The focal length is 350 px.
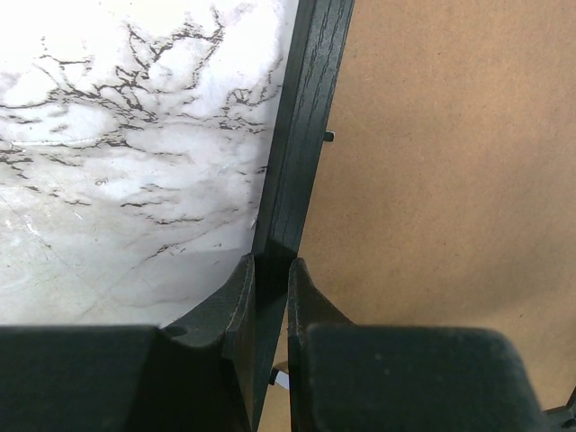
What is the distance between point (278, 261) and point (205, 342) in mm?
80

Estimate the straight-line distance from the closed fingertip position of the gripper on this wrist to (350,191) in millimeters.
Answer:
45

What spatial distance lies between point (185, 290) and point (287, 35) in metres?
0.109

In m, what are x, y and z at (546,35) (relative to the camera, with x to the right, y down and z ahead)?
(0.120, -0.087, 0.164)

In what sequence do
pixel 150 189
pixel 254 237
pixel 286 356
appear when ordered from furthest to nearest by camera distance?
pixel 286 356
pixel 254 237
pixel 150 189

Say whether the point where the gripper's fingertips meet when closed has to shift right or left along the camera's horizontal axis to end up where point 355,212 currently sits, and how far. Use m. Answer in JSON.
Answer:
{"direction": "right", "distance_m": 0.035}

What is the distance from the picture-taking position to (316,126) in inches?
5.15

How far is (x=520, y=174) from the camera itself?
18.9 centimetres

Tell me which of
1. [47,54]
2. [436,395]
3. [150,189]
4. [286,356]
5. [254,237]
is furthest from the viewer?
[286,356]

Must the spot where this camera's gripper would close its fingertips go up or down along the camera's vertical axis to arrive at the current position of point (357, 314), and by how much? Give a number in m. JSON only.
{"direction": "down", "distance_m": 0.029}

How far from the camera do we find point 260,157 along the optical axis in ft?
0.467

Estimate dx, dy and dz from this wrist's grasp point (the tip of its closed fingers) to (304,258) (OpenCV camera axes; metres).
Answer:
(0.013, -0.002, 0.005)

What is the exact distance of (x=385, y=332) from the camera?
0.034 m

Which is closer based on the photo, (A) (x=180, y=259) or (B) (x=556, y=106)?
(A) (x=180, y=259)

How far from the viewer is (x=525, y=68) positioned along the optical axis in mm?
166

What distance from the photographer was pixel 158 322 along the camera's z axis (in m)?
0.148

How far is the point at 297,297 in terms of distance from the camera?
0.323 ft

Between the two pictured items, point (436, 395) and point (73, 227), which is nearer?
point (436, 395)

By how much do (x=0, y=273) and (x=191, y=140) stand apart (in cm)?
7.9

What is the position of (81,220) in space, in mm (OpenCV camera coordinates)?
(-74, 0, 124)

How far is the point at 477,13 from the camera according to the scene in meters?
0.146

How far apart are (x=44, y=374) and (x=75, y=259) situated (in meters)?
0.111

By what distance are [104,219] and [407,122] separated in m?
0.126

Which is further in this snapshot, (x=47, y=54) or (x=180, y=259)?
(x=180, y=259)

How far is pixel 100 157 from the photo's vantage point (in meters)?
0.120

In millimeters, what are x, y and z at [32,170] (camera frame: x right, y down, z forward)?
(-84, -16, 113)

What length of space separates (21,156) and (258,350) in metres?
0.117
